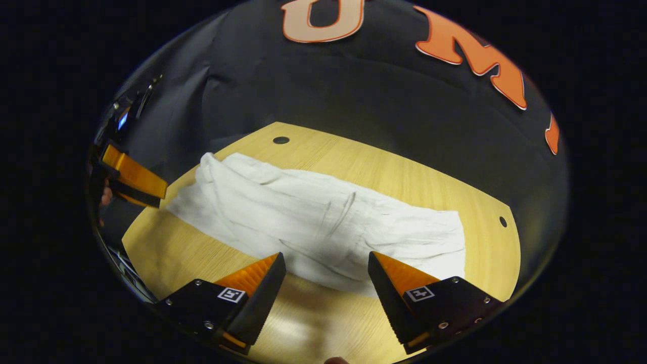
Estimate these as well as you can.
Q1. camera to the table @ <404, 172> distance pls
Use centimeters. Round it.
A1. 46 centimeters

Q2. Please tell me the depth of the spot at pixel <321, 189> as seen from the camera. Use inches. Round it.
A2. 13 inches

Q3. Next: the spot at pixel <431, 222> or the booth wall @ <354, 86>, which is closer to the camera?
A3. the spot at pixel <431, 222>

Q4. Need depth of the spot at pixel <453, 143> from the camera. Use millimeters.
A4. 364 millimeters

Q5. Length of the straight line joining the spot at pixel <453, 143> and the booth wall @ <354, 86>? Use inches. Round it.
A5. 14 inches

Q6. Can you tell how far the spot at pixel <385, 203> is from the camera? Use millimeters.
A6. 322 millimeters

